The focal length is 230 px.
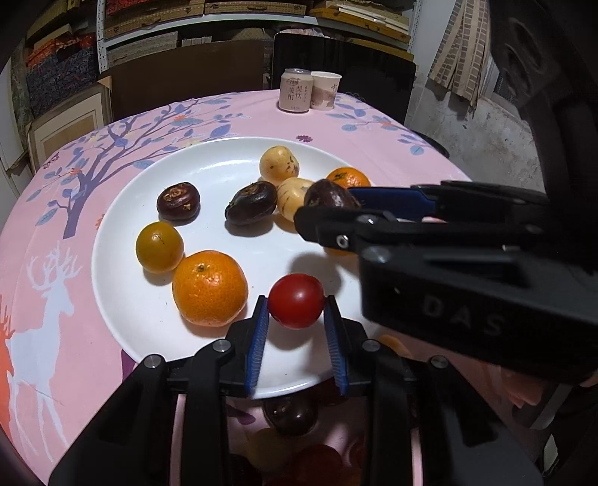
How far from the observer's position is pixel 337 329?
9.0 cm

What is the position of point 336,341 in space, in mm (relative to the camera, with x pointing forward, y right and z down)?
(85, 16, 38)

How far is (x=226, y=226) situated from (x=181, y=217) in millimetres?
42

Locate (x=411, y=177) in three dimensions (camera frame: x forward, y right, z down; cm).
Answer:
(30.0, 17.2, -10.2)

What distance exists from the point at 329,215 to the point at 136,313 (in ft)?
0.458

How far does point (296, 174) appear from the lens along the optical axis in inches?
8.67

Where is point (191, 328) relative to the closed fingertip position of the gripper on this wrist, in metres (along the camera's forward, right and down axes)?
(0.004, -0.069, 0.020)

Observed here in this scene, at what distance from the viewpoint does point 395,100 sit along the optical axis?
1255 millimetres

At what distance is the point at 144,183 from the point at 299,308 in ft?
0.642

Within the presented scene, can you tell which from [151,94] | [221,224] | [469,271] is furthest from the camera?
[151,94]

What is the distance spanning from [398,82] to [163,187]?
163.6 centimetres

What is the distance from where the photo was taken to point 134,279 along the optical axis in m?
0.145

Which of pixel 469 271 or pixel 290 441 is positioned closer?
pixel 469 271

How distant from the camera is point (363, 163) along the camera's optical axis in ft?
1.006

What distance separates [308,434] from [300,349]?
5.9cm

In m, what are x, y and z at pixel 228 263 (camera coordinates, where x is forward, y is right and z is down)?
(0.128, -0.039, 0.010)

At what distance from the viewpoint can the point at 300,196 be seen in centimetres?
18.2

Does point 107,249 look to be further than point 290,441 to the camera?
Yes

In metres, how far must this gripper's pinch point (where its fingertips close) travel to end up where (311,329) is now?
0.028

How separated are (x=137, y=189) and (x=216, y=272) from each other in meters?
0.144

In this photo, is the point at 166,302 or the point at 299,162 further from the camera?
the point at 299,162

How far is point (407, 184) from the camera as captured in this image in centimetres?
28.7

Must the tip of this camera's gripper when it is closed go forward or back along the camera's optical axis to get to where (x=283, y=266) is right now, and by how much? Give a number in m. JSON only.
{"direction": "forward", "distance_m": 0.047}

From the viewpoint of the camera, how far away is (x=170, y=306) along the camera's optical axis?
0.142m

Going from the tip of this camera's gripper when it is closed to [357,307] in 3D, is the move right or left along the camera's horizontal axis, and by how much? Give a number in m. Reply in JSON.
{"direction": "right", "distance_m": 0.045}

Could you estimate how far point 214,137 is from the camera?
1.032 feet

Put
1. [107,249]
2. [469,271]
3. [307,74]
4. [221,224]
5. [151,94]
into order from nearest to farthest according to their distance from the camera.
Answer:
1. [469,271]
2. [107,249]
3. [221,224]
4. [307,74]
5. [151,94]
